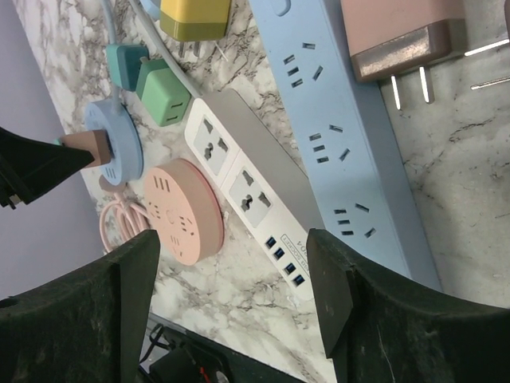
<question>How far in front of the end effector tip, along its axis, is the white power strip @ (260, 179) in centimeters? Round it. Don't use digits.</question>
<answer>Seven centimetres</answer>
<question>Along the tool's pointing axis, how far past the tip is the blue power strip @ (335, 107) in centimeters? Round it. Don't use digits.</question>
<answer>Six centimetres</answer>
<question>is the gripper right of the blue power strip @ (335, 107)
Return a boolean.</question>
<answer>False</answer>
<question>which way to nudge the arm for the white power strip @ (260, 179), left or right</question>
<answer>Right</answer>
